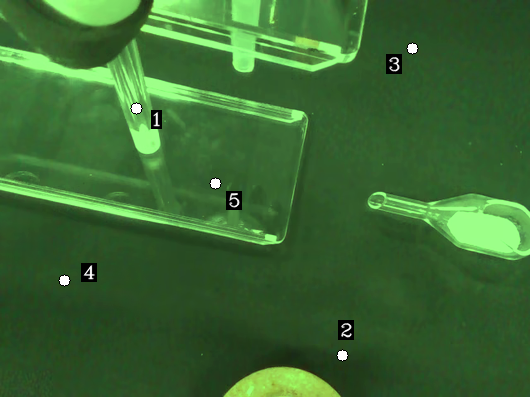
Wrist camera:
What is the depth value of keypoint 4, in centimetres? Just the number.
29.7
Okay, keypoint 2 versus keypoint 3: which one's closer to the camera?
keypoint 2
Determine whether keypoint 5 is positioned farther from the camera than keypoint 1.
Yes
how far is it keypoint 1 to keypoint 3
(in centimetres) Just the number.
21.5
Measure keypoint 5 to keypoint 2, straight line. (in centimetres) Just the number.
13.1
